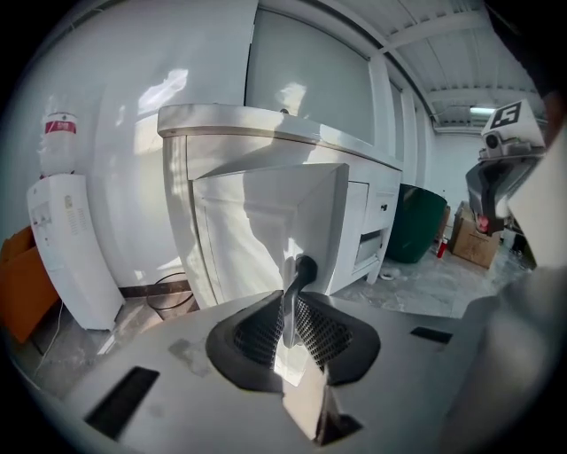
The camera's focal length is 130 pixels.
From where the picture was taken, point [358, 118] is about 1082 mm away.
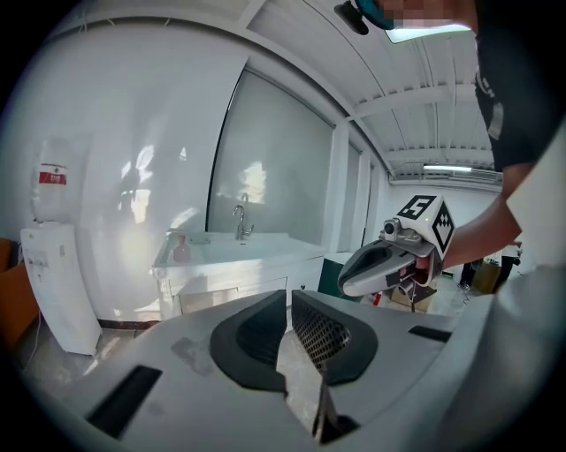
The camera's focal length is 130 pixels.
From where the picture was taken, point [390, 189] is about 3272 mm away.
